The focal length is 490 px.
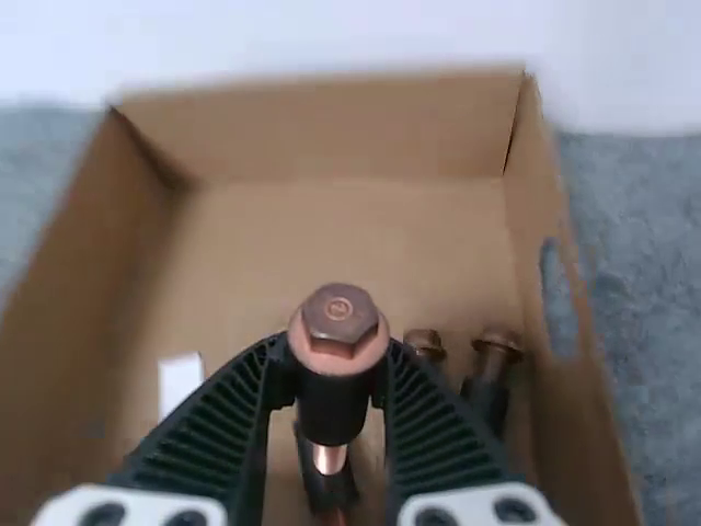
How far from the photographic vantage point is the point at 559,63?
25.7 centimetres

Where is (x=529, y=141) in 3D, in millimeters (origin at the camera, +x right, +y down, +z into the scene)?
(76, -55, 225)

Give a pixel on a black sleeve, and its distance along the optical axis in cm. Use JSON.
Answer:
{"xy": [331, 404], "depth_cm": 11.6}

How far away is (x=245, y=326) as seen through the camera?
235 mm

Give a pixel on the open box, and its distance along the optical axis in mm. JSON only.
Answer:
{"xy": [319, 132], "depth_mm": 244}

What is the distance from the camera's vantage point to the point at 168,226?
0.267 metres

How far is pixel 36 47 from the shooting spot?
0.304 metres

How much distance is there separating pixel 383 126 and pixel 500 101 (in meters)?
0.054

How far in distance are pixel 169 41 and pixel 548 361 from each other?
265mm

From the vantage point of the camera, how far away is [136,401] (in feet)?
0.716

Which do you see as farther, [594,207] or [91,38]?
[91,38]

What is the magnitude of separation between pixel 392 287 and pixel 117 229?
0.132 meters

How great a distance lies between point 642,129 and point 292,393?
0.262m

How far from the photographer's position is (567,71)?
0.853ft

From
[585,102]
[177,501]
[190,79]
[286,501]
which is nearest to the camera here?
[177,501]

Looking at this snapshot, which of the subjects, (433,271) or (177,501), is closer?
(177,501)

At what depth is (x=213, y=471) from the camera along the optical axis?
3.33 inches

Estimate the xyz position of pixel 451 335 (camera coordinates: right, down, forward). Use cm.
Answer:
(4.1, 3.3, 22.4)

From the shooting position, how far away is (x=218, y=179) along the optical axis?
274 millimetres
